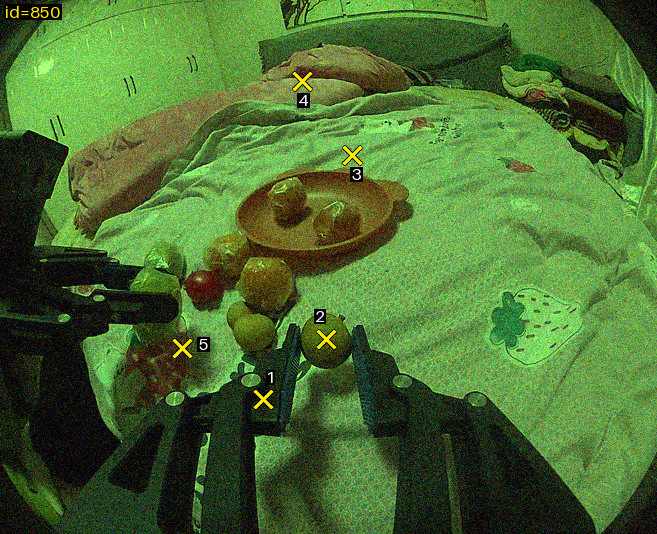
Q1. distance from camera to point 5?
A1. about 16.6 cm

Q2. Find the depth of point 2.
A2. about 10.8 cm

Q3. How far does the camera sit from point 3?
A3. about 32.1 cm

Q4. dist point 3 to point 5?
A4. about 30.5 cm

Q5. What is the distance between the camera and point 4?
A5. about 57.9 cm

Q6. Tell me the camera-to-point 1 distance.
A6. about 7.2 cm

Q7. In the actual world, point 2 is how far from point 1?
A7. about 4.2 cm

